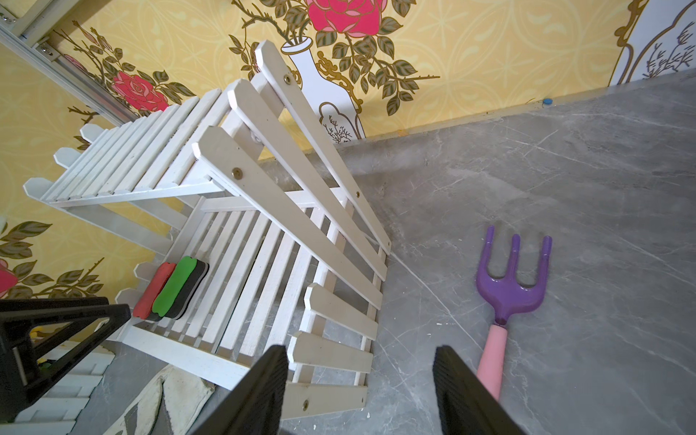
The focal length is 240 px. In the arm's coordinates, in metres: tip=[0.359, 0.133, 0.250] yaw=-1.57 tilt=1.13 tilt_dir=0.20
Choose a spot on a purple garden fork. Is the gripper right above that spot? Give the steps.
Purple garden fork: at (511, 298)
Going straight down, the gripper lands at: (438, 392)
Offset right in the picture ≈ 0.100 m
Offset up in the picture ≈ 0.086 m
Picture right, in the arm's axes = (cos(yaw), sin(yaw)) = (cos(-1.57), sin(-1.57)) = (0.001, -1.000)
Picture up, in the arm's axes = (-sin(yaw), cos(yaw)) = (1.000, 0.001)
Move = offset right × picture right + offset up × picture up = 0.100 × (0.001, -1.000) + 0.086 × (1.000, 0.001) = (0.086, -0.100) m
Target = tip + move = (0.359, 0.133) + (0.086, -0.100) = (0.445, 0.033) m
Length of the move = √(0.086² + (-0.100)²) = 0.132 m
Lined up (within 0.02 m)? 0.132 ≥ 0.02, so no
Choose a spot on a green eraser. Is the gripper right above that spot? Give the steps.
Green eraser: at (165, 299)
Going straight down, the gripper lands at: (438, 392)
Offset right in the picture ≈ -0.296 m
Offset up in the picture ≈ 0.085 m
Picture right, in the arm's axes = (cos(yaw), sin(yaw)) = (cos(-1.57), sin(-1.57)) = (0.001, -1.000)
Picture up, in the arm's axes = (-sin(yaw), cos(yaw)) = (1.000, 0.001)
Move = offset right × picture right + offset up × picture up = -0.296 × (0.001, -1.000) + 0.085 × (1.000, 0.001) = (0.085, 0.296) m
Target = tip + move = (0.359, 0.133) + (0.085, 0.296) = (0.444, 0.429) m
Length of the move = √(0.085² + 0.296²) = 0.308 m
Lined up (within 0.02 m)? 0.308 ≥ 0.02, so no
